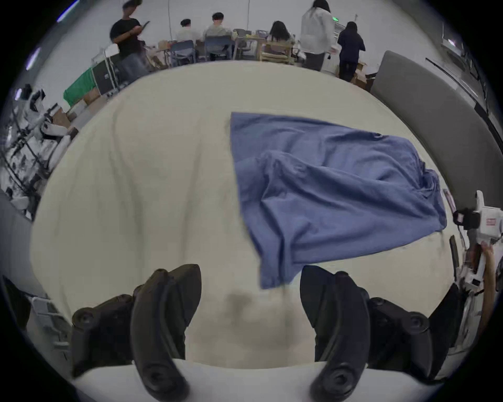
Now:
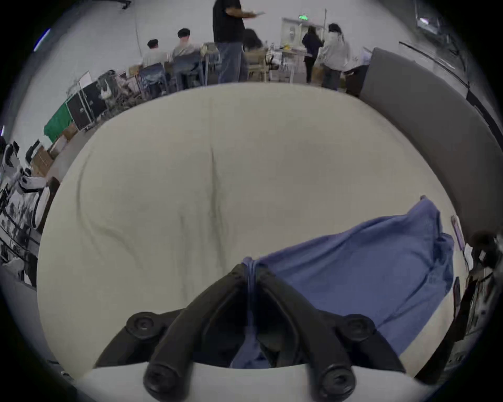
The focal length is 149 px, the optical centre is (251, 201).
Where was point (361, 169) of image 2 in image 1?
[353, 115]
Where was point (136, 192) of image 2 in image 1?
[191, 97]
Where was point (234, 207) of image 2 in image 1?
[263, 104]
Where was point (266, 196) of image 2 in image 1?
[283, 104]
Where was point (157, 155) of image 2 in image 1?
[207, 85]
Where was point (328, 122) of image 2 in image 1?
[334, 92]
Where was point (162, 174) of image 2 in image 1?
[213, 91]
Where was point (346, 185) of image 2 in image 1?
[338, 115]
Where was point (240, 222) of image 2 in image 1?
[267, 109]
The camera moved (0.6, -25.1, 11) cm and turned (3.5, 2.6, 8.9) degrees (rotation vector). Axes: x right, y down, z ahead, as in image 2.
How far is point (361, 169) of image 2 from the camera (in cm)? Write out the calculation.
In image 1: (353, 115)
Lens distortion: too large to triangulate
Depth ≈ 31.8 cm
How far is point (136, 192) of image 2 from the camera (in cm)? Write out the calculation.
In image 1: (191, 97)
Lens distortion: too large to triangulate
Depth ≈ 26.9 cm
